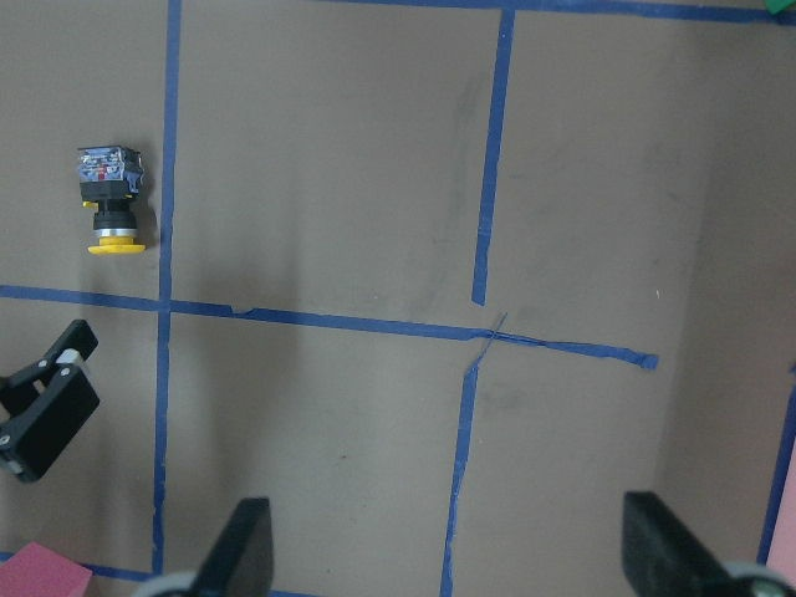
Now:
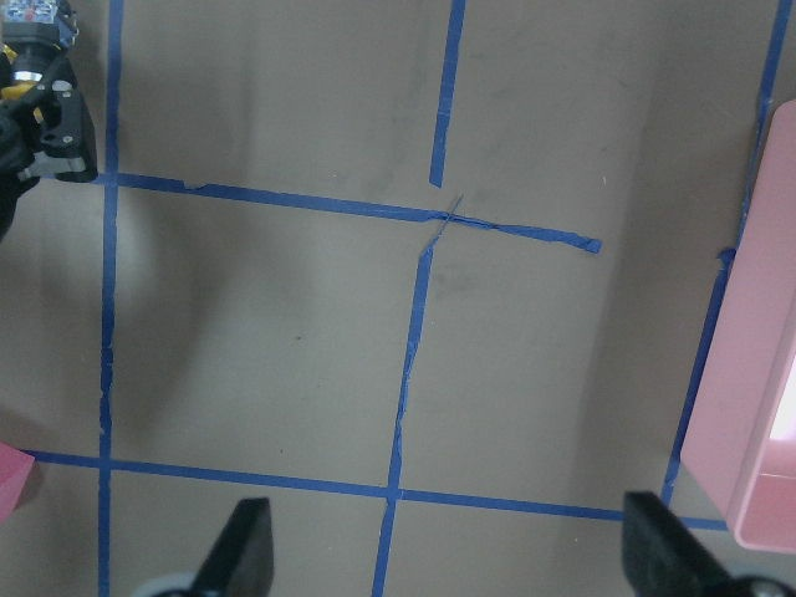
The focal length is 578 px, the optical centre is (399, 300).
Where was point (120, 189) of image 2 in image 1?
[172, 315]
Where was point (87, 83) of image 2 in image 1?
[144, 220]
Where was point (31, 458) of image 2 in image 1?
[89, 572]
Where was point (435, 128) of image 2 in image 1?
[476, 248]
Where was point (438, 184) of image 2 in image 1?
[481, 302]
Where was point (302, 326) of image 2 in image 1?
[348, 445]
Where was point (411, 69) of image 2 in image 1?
[449, 191]
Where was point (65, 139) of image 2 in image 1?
moved
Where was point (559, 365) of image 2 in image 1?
[618, 486]
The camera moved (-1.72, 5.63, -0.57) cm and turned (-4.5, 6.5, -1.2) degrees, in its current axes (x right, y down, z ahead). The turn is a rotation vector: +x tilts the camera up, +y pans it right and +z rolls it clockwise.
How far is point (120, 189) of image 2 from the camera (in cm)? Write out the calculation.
Same point in image 1: (172, 315)
Lens distortion: small
With the camera's turn undone = (172, 315) rotated by (4.5, -6.5, 1.2) degrees = (92, 263)
Parallax in y = 263 − 189 = 74 px
Pixels from centre = 263 − 300 = -37 px
Depth = (focal length × move down − pixels from centre × move ahead) ÷ parallax = (578 × 5.63 − (-37) × (-0.57)) ÷ 74 = (3254.14 − 21.09) ÷ 74 = 3233.05 ÷ 74 = 43.7 cm
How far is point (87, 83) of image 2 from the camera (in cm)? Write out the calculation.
Same point in image 1: (144, 220)
Lens distortion: small
With the camera's turn undone = (144, 220) rotated by (4.5, -6.5, 1.2) degrees = (59, 160)
Parallax in y = 160 − 83 = 77 px
Pixels from centre = 160 − 300 = -140 px
Depth = (focal length × move down − pixels from centre × move ahead) ÷ parallax = (578 × 5.63 − (-140) × (-0.57)) ÷ 77 = (3254.14 − 79.8) ÷ 77 = 3174.34 ÷ 77 = 41.2 cm
